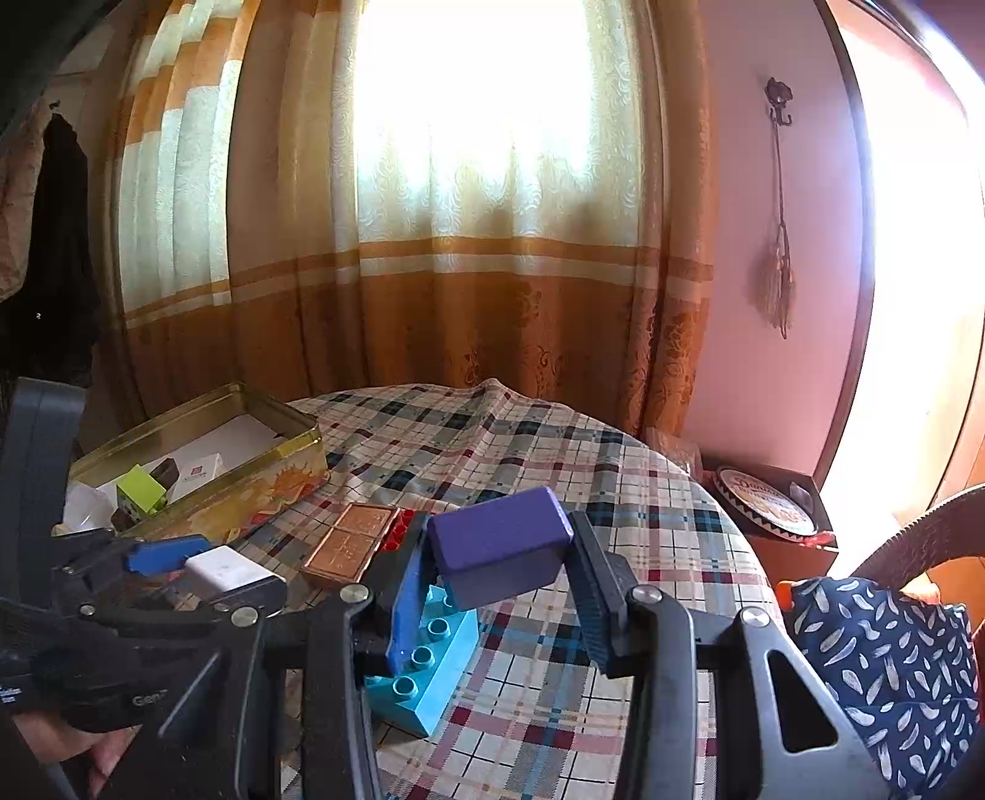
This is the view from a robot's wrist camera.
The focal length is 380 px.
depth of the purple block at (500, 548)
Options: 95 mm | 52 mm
95 mm
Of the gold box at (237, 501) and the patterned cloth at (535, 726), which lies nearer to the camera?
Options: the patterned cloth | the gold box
the patterned cloth
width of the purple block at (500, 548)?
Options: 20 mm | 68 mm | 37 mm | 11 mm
37 mm
